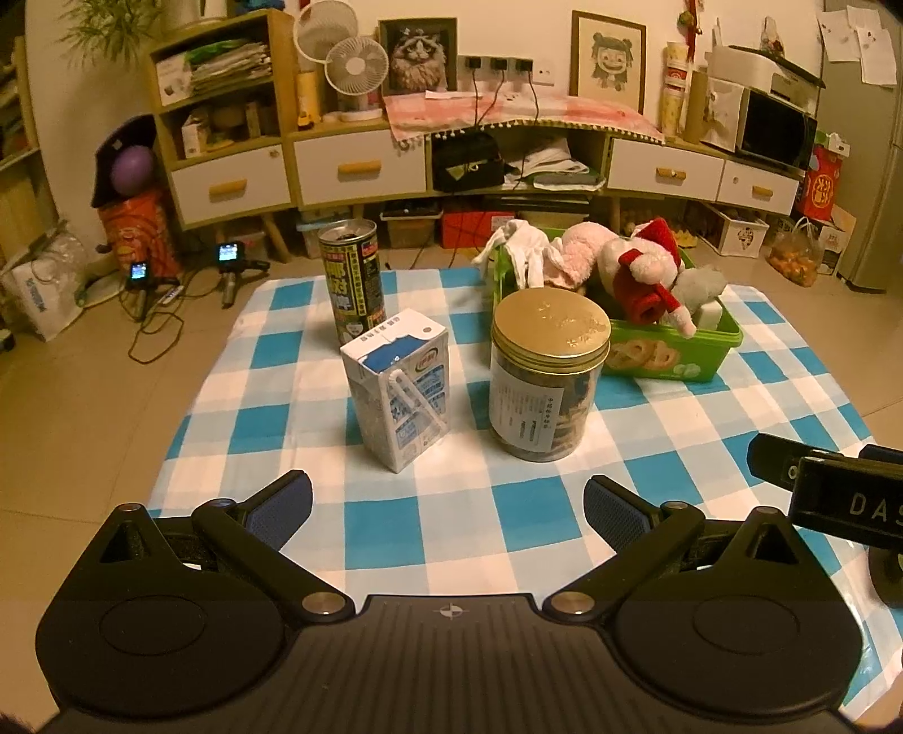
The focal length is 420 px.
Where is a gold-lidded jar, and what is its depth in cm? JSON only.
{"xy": [545, 373], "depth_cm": 26.1}
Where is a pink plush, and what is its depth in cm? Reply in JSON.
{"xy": [576, 254], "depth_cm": 36.4}
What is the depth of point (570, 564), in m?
0.257
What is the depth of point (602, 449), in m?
0.326
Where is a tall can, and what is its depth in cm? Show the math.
Position in the image: (353, 277)
Endpoints: (327, 286), (381, 277)
Size in pixels = √((381 - 327)² + (286 - 277)²) = 55 px
True size ≈ 5.0 cm
Distance = focal length · true size / size in pixels = 420 · 5.0 / 55 = 38.2 cm
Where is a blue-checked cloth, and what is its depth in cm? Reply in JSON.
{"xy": [452, 509], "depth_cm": 29.4}
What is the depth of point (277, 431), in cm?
34.8
